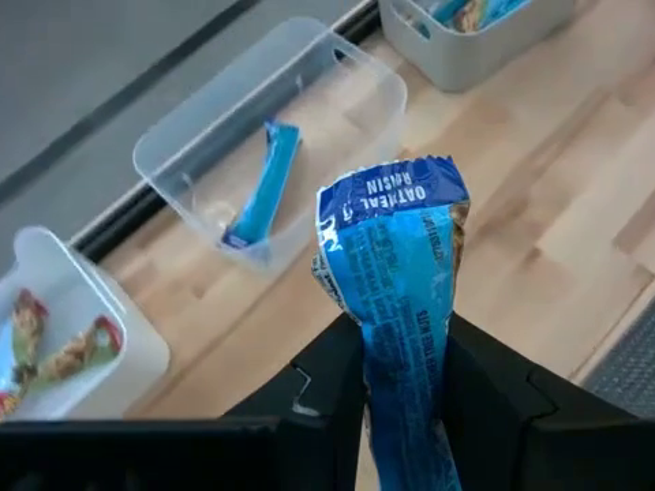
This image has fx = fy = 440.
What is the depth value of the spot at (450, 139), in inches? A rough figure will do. The depth is 16 in.
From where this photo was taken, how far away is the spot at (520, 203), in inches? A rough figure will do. The depth is 15 in.
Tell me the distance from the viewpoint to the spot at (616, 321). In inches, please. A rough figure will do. I'd say 13 in.
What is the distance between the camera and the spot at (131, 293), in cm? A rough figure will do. It's 40 cm away.
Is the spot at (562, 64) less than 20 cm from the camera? no
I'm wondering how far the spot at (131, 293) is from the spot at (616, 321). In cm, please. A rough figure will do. Straight line: 41 cm.
